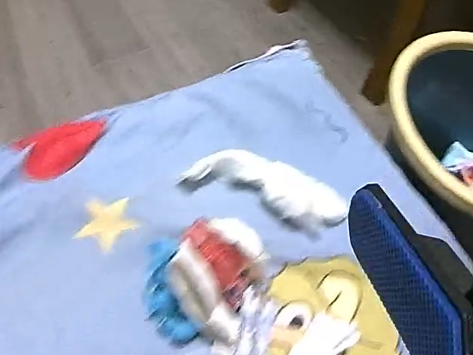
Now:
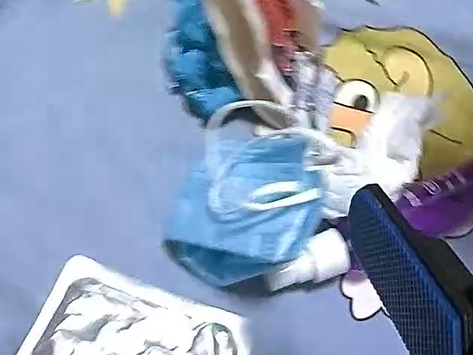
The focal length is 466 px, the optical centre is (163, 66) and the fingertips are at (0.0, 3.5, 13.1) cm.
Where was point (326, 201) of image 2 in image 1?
out of view
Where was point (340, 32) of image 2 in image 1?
[285, 264]
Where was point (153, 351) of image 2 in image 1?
out of view
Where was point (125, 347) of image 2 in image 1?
out of view
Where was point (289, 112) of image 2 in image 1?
[235, 339]
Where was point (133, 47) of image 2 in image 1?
[120, 281]
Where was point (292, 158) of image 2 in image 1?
out of view
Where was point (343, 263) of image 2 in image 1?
out of view
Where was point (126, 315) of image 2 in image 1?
out of view
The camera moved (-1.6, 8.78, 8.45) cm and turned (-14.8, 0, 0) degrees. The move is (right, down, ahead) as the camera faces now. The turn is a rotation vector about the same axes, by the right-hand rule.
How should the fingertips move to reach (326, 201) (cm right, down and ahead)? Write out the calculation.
Same point in image 1: out of view, so can't triangulate
Depth by eye ≈ 17.5 cm
Right of the camera ≈ 6.6 cm
Down from the camera ≈ 5.5 cm
Offset = (right, down, depth) − fingertips = (6.6, 5.5, 17.5) − (0.0, 3.5, 13.1) = (6.6, 2.0, 4.4) cm
Is that point where the fingertips would close? no
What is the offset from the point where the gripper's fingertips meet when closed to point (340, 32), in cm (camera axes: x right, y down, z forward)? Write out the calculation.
Same point in image 1: (285, 264)
Lens distortion: too large to triangulate
Depth by eye ≈ 28.0 cm
Right of the camera ≈ 11.2 cm
Down from the camera ≈ -2.2 cm
Offset = (right, down, depth) − fingertips = (11.2, -2.2, 28.0) − (0.0, 3.5, 13.1) = (11.2, -5.7, 14.9) cm
Is that point where the fingertips would close? no
